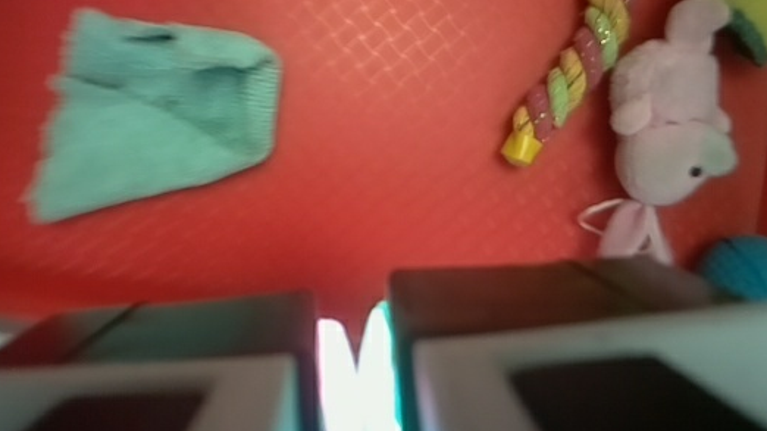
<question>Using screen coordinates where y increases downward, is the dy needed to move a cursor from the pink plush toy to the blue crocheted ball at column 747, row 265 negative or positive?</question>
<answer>positive</answer>
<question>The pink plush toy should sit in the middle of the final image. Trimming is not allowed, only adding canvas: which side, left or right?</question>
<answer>right</answer>
